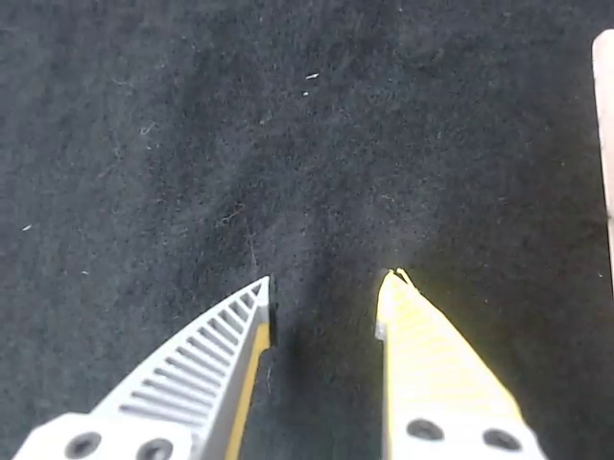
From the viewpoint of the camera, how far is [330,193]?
0.484 ft

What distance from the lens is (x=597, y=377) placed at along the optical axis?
0.463 ft

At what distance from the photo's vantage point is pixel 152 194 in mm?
146

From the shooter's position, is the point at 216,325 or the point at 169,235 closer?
the point at 216,325

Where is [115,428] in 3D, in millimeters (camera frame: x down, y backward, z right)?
(32, -69, -29)

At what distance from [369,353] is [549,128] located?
98 millimetres

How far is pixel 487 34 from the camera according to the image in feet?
0.503

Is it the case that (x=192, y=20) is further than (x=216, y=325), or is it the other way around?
(x=192, y=20)

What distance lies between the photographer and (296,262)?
144 millimetres

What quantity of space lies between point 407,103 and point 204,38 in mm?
74

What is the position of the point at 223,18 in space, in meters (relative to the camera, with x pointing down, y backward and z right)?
(-0.072, -0.154, -0.026)

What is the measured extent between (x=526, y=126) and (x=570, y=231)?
1.50 inches

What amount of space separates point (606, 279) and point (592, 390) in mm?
36

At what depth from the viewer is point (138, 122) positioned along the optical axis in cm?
14.9

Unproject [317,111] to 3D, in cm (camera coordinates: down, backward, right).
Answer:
(-3.9, -15.1, 0.7)

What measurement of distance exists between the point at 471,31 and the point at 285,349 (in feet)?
0.416

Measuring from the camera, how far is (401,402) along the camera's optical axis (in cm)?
8.9

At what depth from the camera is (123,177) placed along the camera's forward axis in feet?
0.482

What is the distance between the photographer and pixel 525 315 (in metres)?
0.143

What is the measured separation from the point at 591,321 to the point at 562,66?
0.286 ft

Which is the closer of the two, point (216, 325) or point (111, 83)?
point (216, 325)
